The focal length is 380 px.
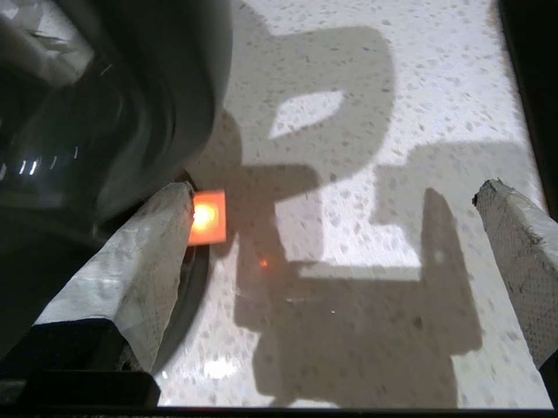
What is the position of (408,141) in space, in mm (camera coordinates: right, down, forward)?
(59, -31, 168)

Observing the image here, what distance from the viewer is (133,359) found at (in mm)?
82

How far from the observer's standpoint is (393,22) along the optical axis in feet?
0.627

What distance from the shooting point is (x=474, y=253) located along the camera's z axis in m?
0.146

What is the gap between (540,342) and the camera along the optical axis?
0.082 meters

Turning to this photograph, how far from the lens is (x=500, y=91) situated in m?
0.166

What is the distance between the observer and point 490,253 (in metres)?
0.144

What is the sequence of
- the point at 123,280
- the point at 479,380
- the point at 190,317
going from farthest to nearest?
1. the point at 190,317
2. the point at 479,380
3. the point at 123,280

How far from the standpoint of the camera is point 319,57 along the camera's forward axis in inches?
7.64

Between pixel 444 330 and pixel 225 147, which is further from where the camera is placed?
pixel 225 147

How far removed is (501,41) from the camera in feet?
0.569

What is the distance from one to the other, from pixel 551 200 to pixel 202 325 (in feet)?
0.500

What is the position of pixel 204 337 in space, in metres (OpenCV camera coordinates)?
(-0.031, 0.054, 0.159)

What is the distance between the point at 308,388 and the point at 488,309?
2.97 inches

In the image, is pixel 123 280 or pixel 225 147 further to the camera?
pixel 225 147

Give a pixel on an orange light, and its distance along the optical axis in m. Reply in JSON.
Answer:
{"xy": [208, 216], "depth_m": 0.133}

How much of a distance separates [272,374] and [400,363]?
0.050 meters

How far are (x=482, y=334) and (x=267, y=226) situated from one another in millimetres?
97
